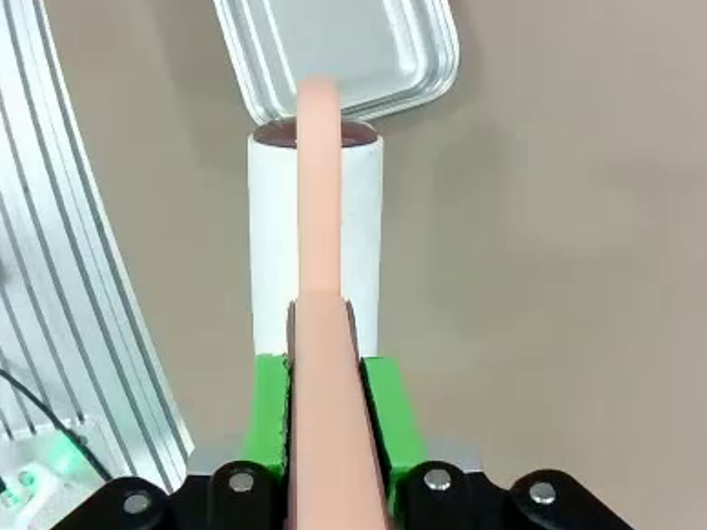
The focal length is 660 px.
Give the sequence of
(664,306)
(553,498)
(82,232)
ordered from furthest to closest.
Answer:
(82,232) > (664,306) > (553,498)

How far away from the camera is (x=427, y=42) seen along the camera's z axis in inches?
15.31

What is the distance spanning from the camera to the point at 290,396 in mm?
136

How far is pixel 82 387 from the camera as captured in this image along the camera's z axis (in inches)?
23.93

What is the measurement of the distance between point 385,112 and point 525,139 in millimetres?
114

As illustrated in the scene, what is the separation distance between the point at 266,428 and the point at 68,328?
21.25 inches

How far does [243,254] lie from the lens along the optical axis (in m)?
0.439

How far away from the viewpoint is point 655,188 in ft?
1.470

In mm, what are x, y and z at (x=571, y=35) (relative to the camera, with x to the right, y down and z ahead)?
(152, -158, 422)

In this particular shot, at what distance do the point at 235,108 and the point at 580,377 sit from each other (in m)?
0.317

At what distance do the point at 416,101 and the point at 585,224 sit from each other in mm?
165

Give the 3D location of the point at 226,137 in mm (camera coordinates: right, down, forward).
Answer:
(-83, -83, 422)

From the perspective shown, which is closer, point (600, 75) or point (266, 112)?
point (266, 112)

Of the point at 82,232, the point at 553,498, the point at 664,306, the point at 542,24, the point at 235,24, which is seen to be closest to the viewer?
the point at 553,498

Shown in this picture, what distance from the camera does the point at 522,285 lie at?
0.456 meters

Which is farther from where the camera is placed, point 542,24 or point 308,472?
point 542,24

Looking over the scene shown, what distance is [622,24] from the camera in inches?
16.61

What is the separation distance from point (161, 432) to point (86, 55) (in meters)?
0.377

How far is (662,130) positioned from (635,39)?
2.73 inches

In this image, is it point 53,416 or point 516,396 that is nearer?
point 516,396

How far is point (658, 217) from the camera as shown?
17.83 inches

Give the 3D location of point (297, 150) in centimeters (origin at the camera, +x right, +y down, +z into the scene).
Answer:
(-1.5, -3.0, 17.1)

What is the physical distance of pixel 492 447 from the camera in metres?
0.481
